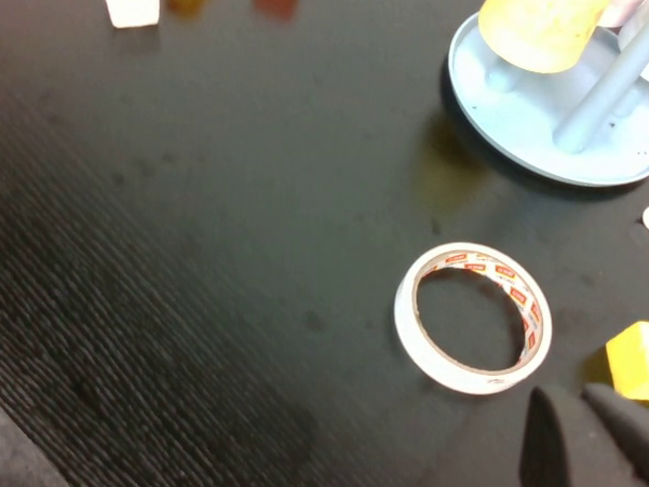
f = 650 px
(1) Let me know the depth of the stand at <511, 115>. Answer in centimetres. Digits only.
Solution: 48.2
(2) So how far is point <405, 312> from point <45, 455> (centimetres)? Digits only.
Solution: 19.7
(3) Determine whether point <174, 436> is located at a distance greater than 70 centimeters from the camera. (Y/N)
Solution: N
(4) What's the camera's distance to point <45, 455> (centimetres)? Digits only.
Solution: 30.6
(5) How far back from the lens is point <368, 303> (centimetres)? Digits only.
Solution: 38.3
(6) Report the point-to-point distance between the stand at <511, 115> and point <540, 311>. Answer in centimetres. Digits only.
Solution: 16.4
